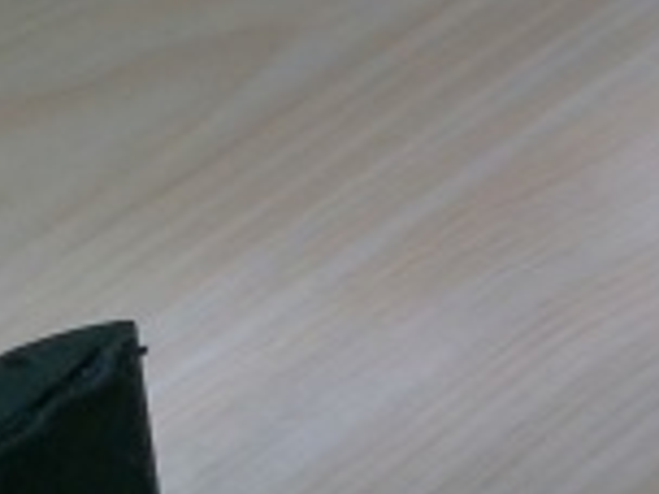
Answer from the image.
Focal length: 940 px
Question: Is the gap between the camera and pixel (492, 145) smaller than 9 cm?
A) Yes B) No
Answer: B

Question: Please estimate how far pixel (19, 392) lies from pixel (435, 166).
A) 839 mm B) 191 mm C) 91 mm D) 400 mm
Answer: C

